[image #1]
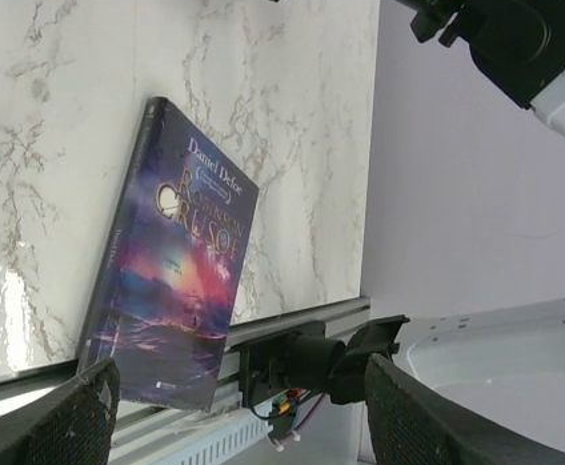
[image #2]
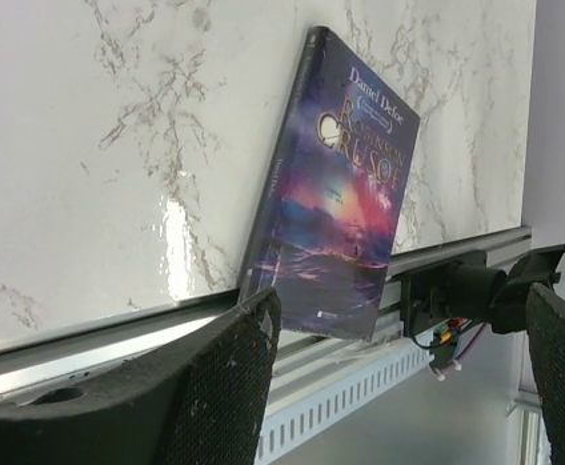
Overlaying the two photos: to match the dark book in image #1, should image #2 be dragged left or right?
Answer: left
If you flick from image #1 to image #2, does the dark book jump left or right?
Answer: right
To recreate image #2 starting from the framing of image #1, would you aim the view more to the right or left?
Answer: left
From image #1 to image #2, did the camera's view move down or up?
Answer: down
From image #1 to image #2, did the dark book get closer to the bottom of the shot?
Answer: no
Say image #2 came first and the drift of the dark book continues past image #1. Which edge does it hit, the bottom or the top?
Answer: the bottom
